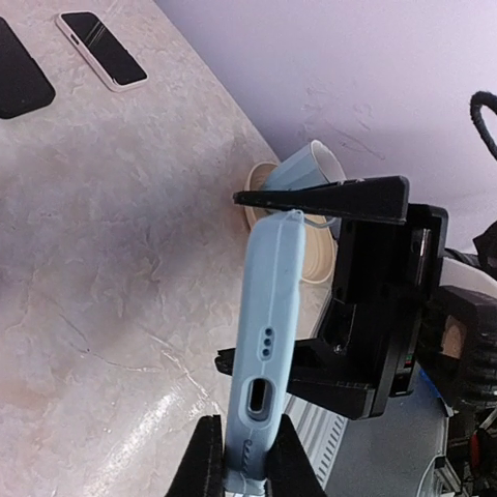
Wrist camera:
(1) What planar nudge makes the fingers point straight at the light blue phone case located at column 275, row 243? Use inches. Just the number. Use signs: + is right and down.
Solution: [+0.3, -2.2]
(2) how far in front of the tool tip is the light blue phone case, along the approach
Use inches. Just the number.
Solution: 0.2
